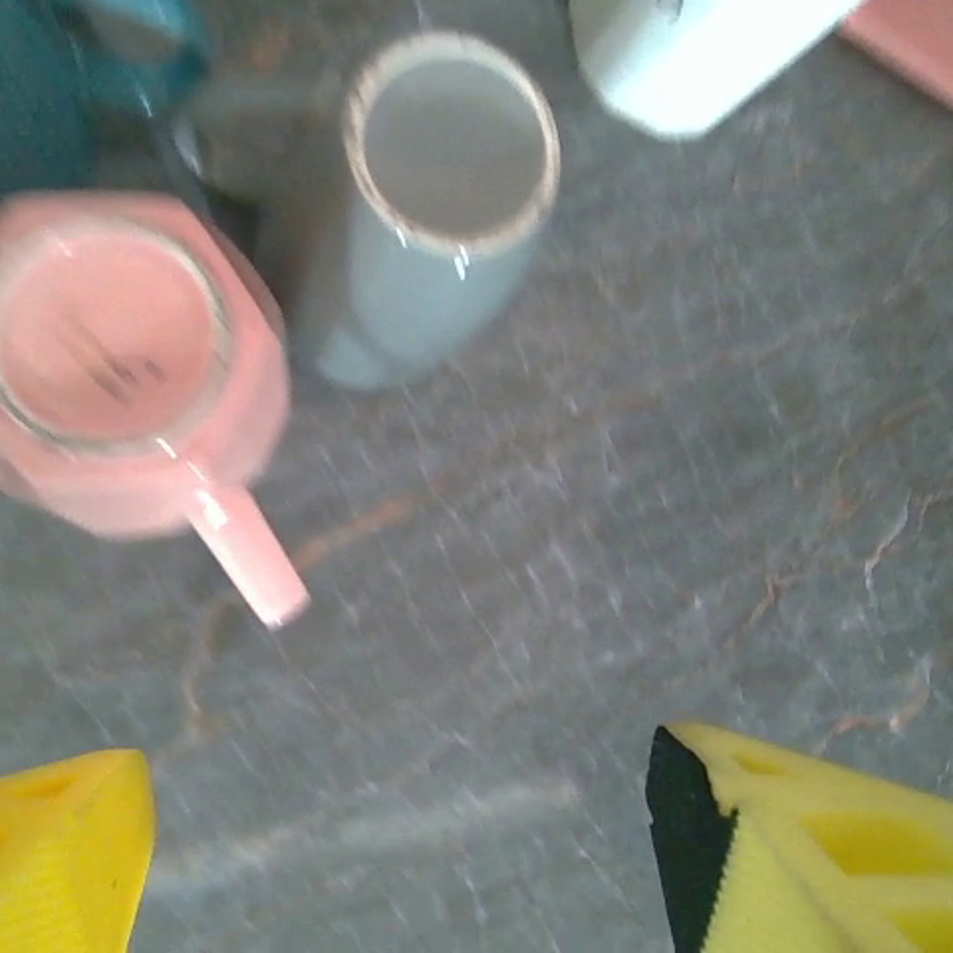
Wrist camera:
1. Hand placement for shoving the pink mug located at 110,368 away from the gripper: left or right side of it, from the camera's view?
right
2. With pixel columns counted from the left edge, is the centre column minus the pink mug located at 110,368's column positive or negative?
positive
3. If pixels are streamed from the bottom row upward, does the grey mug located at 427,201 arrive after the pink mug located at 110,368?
yes
